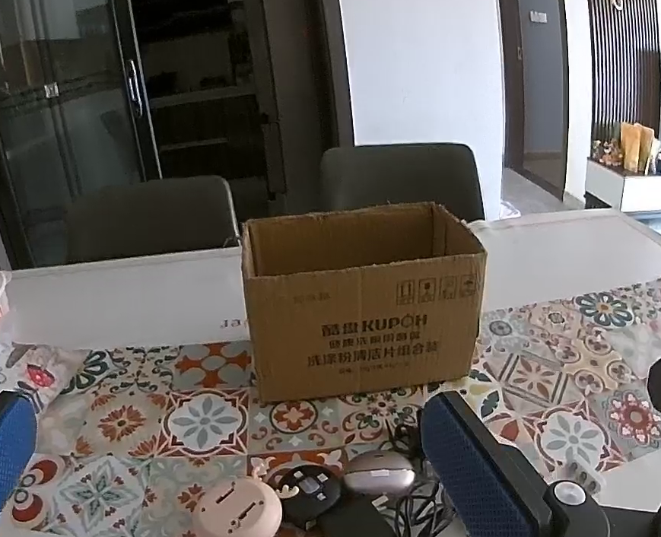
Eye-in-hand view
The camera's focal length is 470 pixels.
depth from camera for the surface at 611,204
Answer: 2.40 meters.
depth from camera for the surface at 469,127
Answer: 1.64 meters.
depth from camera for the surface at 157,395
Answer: 0.48 meters.
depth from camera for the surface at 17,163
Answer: 1.54 meters.
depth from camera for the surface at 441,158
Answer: 1.00 meters.
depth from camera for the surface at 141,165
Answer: 1.62 meters.
